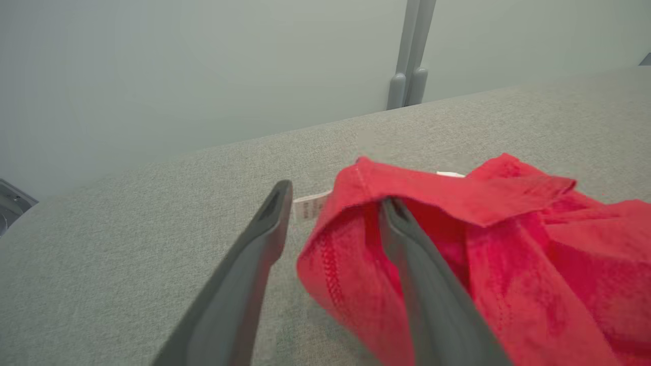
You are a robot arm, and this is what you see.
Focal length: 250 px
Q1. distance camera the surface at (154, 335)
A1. Around 163 mm.

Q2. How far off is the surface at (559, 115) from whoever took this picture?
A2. That's 277 mm.

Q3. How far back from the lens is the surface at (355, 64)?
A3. It's 499 mm away.

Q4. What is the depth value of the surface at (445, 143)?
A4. Close to 257 mm.

